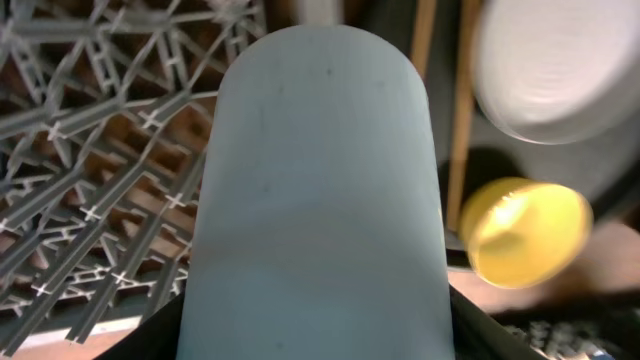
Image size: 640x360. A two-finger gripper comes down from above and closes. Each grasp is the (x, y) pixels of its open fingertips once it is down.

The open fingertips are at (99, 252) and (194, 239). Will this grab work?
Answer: No

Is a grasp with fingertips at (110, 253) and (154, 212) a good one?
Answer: No

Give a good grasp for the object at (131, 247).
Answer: [[121, 228], [162, 251]]

